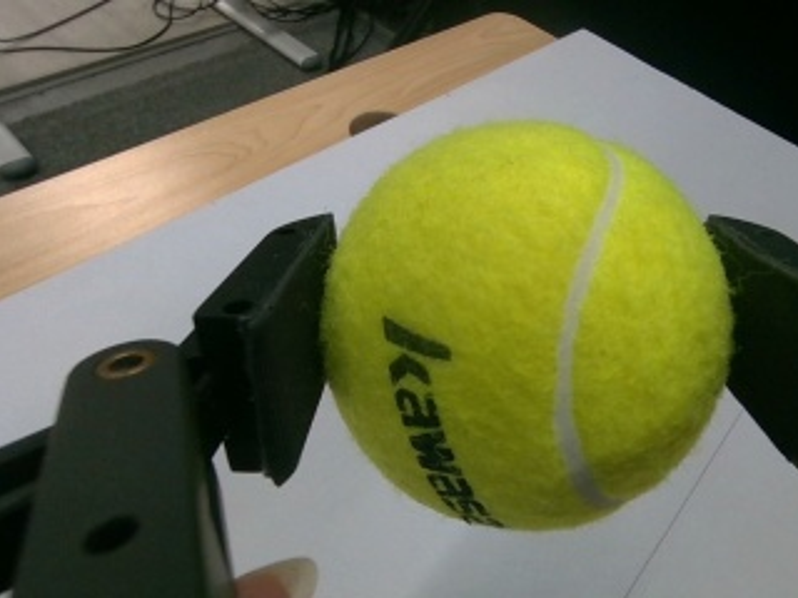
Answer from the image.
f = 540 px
Estimate depth: the yellow tennis ball @ (529, 317). In mm, please.

71

Could you tell me the width of the yellow tennis ball @ (529, 317)? In mm, please.

65

